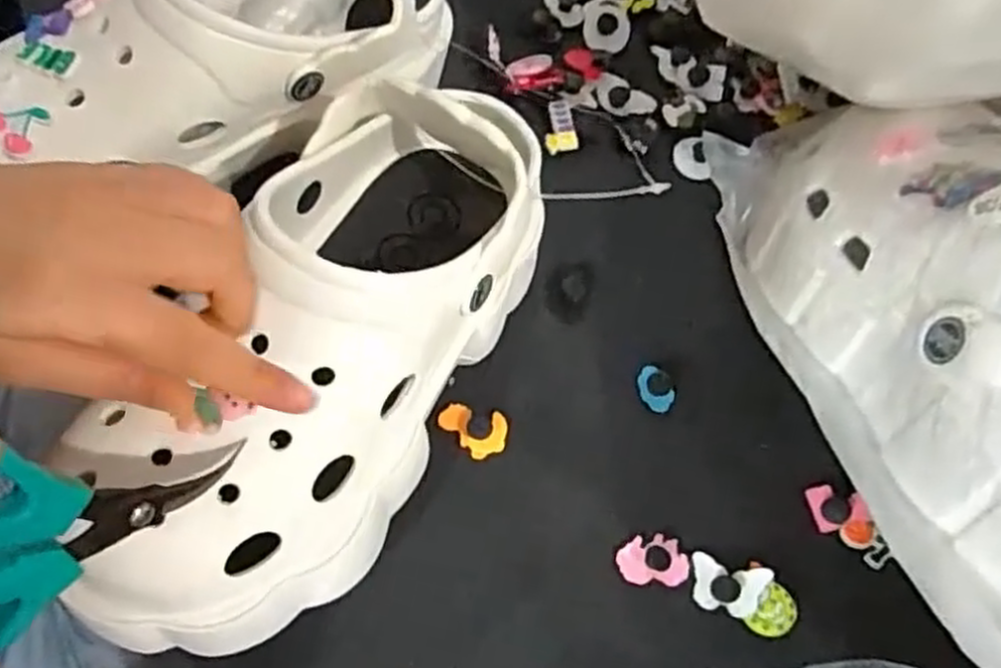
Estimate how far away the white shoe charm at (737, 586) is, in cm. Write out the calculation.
Edge pixels: (691, 563), (773, 583)
Actual size ≈ 3.7 cm
Apparent size = √((773 - 691)² + (583 - 563)²) = 84 px
Focal length ≈ 760 px
Distance = focal length · actual size / apparent size = 760 · 3.7 / 84 = 33.5 cm
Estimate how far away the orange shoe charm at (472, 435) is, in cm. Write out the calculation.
Edge pixels: (436, 426), (509, 426)
Actual size ≈ 3.4 cm
Apparent size = 509 - 436 = 73 px
Distance = focal length · actual size / apparent size = 760 · 3.4 / 73 = 35.4 cm
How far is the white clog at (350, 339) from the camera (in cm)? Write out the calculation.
Edge pixels: (521, 118), (105, 641)
Actual size ≈ 26.6 cm
Apparent size = √((521 - 105)² + (641 - 118)²) = 668 px
Distance = focal length · actual size / apparent size = 760 · 26.6 / 668 = 30.3 cm
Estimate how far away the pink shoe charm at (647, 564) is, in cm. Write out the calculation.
Edge pixels: (613, 561), (691, 561)
Actual size ≈ 3.4 cm
Apparent size = 691 - 613 = 78 px
Distance = focal length · actual size / apparent size = 760 · 3.4 / 78 = 33.1 cm
